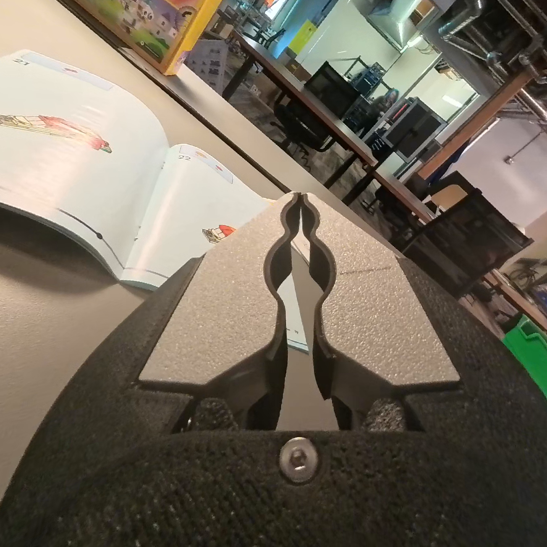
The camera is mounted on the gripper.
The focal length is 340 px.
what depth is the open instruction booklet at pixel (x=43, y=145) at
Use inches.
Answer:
Roughly 7.0 inches
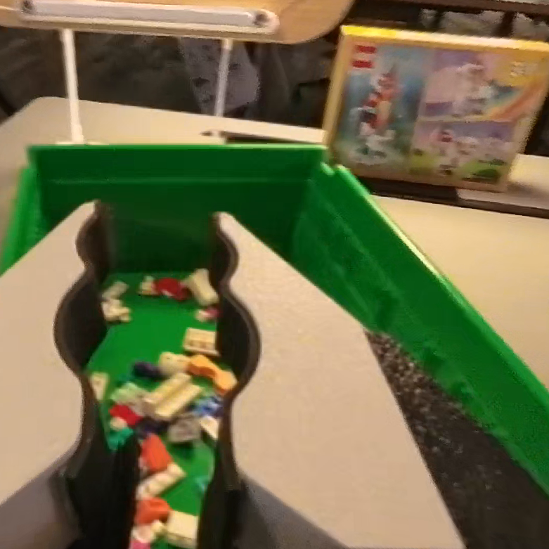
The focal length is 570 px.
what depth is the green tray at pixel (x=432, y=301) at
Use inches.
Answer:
Roughly 11.6 inches
